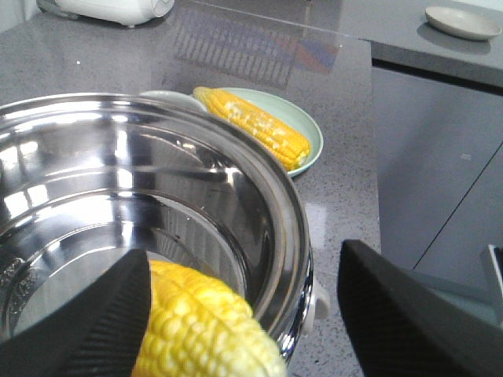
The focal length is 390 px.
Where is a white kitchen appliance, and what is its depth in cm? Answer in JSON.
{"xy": [130, 13], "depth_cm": 71.3}
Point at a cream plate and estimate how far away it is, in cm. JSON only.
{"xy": [461, 23], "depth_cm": 103.8}
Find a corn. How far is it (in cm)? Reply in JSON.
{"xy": [291, 147], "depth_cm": 44.4}
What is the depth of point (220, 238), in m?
0.30
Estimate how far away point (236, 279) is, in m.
0.29
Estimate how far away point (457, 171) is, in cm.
103.6
